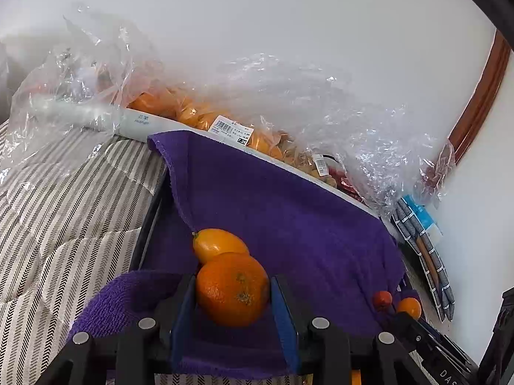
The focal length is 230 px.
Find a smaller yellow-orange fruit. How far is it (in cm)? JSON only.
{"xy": [219, 244], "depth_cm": 14.9}
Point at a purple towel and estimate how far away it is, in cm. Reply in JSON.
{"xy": [274, 203], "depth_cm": 25.7}
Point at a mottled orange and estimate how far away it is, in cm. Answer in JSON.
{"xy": [232, 289], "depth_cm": 10.7}
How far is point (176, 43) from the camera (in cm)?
27.2
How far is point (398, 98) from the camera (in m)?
0.324
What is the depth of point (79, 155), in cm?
18.7
